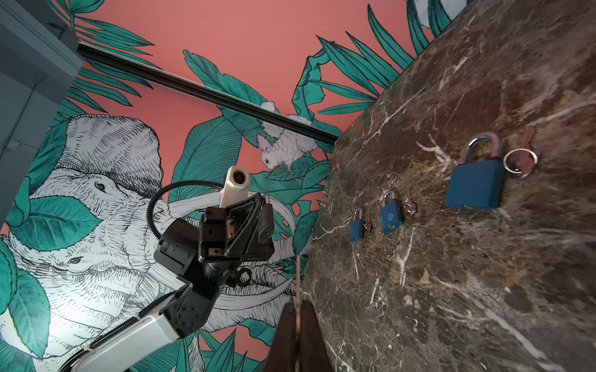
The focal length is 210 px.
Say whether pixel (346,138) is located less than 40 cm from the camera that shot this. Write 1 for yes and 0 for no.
0
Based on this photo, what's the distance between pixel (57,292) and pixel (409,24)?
about 1117 mm
